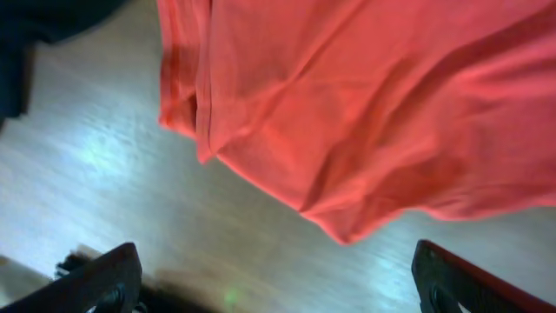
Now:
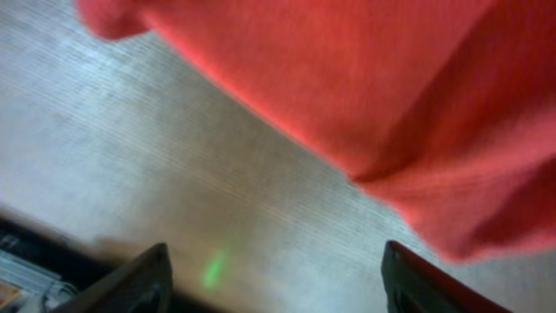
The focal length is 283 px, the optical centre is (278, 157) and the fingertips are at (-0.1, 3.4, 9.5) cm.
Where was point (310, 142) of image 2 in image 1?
[279, 196]
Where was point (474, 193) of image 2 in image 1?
[343, 211]
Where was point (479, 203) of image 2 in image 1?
[347, 216]
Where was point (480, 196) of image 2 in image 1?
[346, 213]
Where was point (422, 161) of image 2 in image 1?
[320, 199]
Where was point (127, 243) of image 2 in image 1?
[178, 271]
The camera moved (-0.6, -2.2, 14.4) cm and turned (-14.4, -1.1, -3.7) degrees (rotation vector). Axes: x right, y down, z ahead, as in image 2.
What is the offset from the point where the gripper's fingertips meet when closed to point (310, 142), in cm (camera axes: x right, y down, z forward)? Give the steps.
In image 1: (279, 196)
Lens distortion: small
With the camera's turn undone = (279, 196) rotated by (14.4, 1.1, 3.7) degrees = (284, 125)
Shift in x = 284 - 310 = -26 px
Pixels from centre = 284 - 278 = 6 px
Depth = (focal length * move right - pixels from centre * move ahead) / shift = (283 * (-0.6) - 6 * 14.4) / (-26) = (-169.8 - 86.4) / (-26) = -256.2 / (-26) = 9.9 cm
Right of the camera = (x - centre x) * depth / focal length = (310 - 278) * 9.9 / 283 = 1.1 cm
Down from the camera = (y - centre y) * depth / focal length = (142 - 157) * 9.9 / 283 = -0.5 cm
From the fingertips = (right, down, depth) - fingertips = (1.1, -0.5, 9.9) - (-0.1, 3.4, 9.5) = (1.2, -3.9, 0.4) cm
Between the fingers? no
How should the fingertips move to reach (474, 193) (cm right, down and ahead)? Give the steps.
In image 1: (343, 211)
Lens distortion: small
With the camera's turn undone = (343, 211) rotated by (14.4, 1.1, 3.7) degrees = (346, 144)
Shift in x = 346 - 474 = -128 px
Pixels from centre = 346 - 278 = 68 px
Depth = (focal length * move right - pixels from centre * move ahead) / shift = (283 * (-0.6) - 68 * 14.4) / (-128) = (-169.8 - 979.2) / (-128) = -1149 / (-128) = 9.0 cm
Right of the camera = (x - centre x) * depth / focal length = (474 - 278) * 9.0 / 283 = 6.2 cm
Down from the camera = (y - centre y) * depth / focal length = (193 - 157) * 9.0 / 283 = 1.1 cm
From the fingertips = (right, down, depth) - fingertips = (6.2, 1.1, 9.0) - (-0.1, 3.4, 9.5) = (6.3, -2.3, -0.5) cm
Between the fingers? no
